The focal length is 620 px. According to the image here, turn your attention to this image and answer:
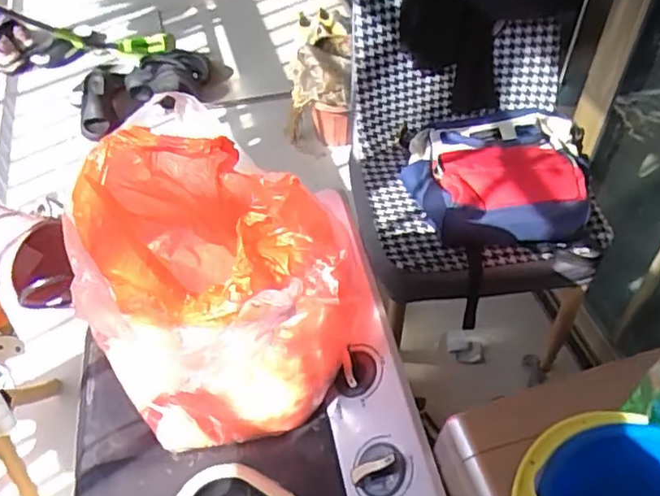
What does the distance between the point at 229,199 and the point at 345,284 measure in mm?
176

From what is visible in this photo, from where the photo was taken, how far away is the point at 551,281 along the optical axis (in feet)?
3.73

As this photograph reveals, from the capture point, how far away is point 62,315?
1550 millimetres

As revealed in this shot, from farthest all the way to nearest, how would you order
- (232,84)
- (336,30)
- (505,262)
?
(232,84), (336,30), (505,262)

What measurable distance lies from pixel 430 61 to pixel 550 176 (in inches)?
16.33

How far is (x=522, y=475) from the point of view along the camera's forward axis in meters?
0.39

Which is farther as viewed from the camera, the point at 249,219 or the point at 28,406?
the point at 28,406

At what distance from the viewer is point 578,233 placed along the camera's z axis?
1089 mm

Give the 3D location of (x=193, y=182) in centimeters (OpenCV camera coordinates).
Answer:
(-15.9, -7.6, 71.8)

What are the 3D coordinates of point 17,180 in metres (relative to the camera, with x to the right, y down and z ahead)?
(-1.013, -0.218, 2.006)

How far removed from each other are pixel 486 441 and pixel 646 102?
3.456 feet

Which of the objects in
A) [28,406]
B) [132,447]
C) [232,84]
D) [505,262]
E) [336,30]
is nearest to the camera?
[132,447]

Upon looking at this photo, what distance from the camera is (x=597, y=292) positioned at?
4.653 ft

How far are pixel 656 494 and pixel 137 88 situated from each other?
189.8 cm

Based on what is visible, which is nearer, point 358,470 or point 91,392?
point 358,470

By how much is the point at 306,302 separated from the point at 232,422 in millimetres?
144

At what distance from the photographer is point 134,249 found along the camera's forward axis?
2.119ft

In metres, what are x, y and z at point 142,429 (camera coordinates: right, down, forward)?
(-0.206, 0.200, 0.688)

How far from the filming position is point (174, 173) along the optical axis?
68.1 cm

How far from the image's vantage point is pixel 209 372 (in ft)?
1.87

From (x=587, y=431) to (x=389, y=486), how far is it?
0.25 metres

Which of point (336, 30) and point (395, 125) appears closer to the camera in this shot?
point (395, 125)

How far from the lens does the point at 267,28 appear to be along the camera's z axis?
208.6cm
